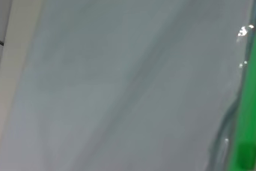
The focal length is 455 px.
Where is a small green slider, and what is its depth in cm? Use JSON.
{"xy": [247, 155], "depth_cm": 25.7}
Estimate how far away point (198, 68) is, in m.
0.30
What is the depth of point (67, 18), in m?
0.41
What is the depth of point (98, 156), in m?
0.33
